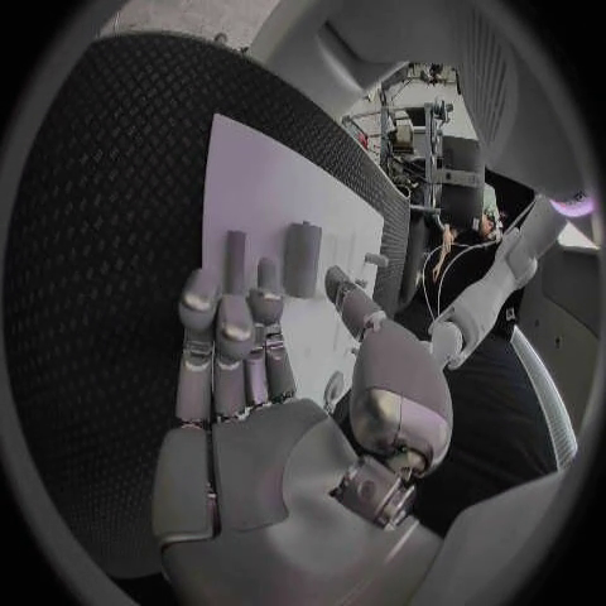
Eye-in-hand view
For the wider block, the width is 3.6 cm.
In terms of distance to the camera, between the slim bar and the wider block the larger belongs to the wider block.
